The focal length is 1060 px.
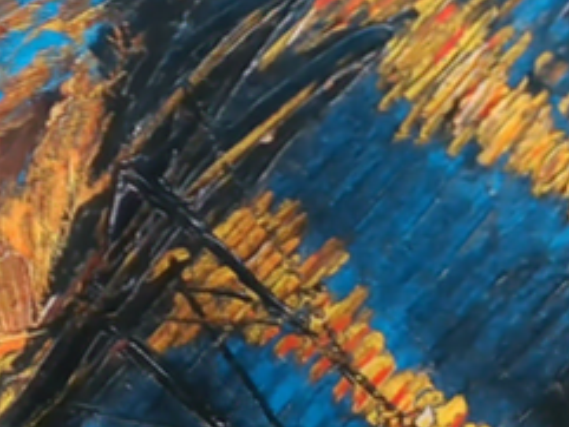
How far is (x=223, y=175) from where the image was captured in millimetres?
432

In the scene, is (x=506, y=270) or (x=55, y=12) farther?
(x=506, y=270)

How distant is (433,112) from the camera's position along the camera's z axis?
1.453 feet

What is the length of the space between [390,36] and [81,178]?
0.14 metres

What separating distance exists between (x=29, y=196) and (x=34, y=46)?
0.06m

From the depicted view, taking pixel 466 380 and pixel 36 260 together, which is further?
pixel 466 380

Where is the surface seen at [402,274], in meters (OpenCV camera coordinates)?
(0.047, 0.023, 0.444)

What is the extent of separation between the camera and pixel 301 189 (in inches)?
17.20

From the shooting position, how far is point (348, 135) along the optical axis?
1.439 feet

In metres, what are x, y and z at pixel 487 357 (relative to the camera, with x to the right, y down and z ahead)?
(0.081, 0.057, 0.450)

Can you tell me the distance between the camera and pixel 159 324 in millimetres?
431

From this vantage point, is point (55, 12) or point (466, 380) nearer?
point (55, 12)

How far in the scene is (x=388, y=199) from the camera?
0.44 metres

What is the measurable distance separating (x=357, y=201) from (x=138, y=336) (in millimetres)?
104

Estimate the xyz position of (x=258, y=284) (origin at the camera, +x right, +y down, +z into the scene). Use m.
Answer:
(-0.010, 0.027, 0.436)

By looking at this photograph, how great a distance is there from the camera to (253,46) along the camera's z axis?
432 millimetres

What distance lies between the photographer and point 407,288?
44.4 centimetres

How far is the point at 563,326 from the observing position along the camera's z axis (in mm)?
453

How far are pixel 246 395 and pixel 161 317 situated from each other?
4.7 cm

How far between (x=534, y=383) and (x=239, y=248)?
130 millimetres

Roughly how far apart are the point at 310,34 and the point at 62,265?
13.6 cm
